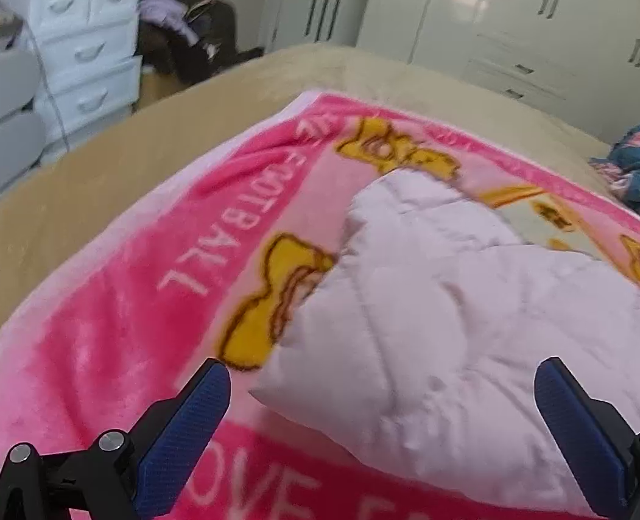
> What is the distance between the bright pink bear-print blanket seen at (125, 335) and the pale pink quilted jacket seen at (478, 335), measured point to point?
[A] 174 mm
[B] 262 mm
[B] 262 mm
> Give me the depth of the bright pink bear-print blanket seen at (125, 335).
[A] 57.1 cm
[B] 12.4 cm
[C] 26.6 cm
[C] 26.6 cm
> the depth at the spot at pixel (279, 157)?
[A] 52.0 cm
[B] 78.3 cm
[A] 52.0 cm
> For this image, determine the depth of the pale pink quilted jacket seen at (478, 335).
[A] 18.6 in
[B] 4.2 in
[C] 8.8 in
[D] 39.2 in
[C] 8.8 in
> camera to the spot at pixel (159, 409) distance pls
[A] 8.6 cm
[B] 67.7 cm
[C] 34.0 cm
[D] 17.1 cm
[A] 8.6 cm
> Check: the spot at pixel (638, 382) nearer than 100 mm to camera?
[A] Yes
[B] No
[B] No
